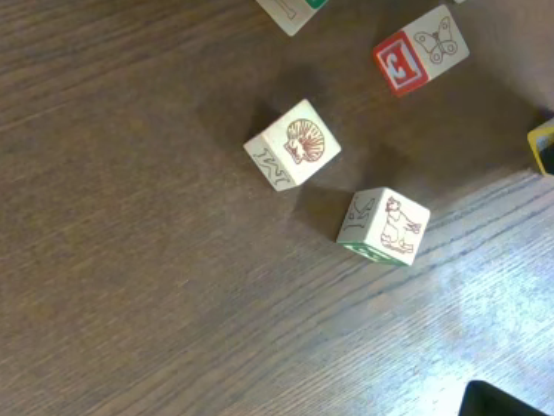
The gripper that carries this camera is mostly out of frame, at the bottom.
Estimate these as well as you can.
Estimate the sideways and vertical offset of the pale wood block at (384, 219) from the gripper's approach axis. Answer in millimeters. 77 mm right, then 22 mm down.
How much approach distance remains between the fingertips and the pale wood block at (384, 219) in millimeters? 145 mm.
